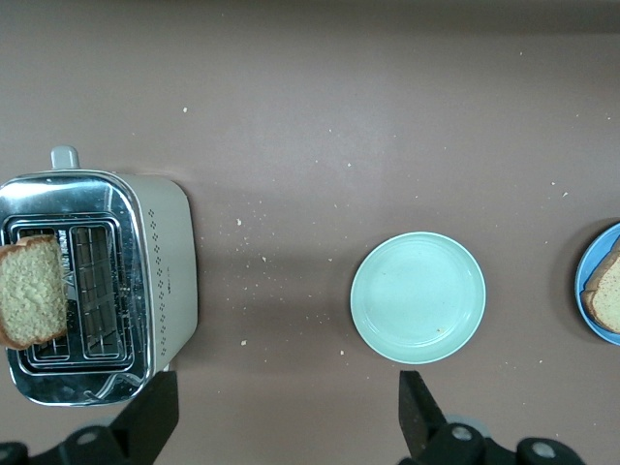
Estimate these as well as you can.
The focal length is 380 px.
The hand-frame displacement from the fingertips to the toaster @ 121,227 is 18 cm to the left, 5 cm up and 21 cm forward.
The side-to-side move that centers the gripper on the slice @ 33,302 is 26 cm to the left.
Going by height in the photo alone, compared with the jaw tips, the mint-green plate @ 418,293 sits higher.
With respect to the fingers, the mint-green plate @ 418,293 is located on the right.
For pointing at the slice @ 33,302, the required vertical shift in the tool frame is down.
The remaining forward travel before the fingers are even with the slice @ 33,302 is 20 cm.
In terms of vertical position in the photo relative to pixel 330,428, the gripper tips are further up.
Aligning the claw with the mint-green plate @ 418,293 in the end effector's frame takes 17 cm to the right and 6 cm down.
